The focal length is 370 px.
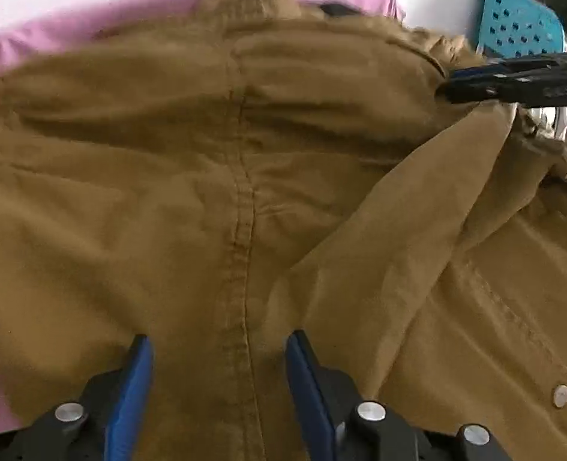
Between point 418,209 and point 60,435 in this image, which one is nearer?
point 60,435

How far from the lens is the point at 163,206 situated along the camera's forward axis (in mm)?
142

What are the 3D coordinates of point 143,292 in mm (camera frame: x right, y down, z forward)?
(-48, 21, 121)

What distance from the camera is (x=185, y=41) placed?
172 millimetres

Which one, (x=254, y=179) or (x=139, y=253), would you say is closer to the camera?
(x=139, y=253)

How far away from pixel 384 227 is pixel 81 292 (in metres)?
0.12

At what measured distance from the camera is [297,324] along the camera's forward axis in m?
0.13

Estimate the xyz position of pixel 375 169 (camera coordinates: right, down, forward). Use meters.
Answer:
(0.051, -0.034, 0.199)

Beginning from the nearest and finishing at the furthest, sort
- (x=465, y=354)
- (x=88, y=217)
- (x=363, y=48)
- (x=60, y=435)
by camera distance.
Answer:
(x=60, y=435)
(x=88, y=217)
(x=465, y=354)
(x=363, y=48)

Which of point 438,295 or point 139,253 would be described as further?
point 438,295

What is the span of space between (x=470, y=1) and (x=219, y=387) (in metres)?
0.91

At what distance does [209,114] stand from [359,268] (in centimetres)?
9.6

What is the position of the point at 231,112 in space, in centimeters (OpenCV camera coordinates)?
(-2.4, -5.7, 17.0)

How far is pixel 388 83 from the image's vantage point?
211 millimetres

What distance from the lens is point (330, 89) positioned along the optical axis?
0.631 feet

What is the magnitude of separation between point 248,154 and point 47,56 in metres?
0.11

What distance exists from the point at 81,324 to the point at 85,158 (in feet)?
0.24

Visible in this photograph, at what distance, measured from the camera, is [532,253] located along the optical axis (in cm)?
20.9

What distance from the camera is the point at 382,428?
71mm

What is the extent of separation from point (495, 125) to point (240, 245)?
174 mm

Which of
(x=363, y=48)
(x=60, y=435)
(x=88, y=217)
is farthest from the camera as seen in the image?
(x=363, y=48)

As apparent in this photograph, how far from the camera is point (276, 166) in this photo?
0.575 ft

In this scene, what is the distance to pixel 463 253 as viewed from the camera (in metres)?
0.19
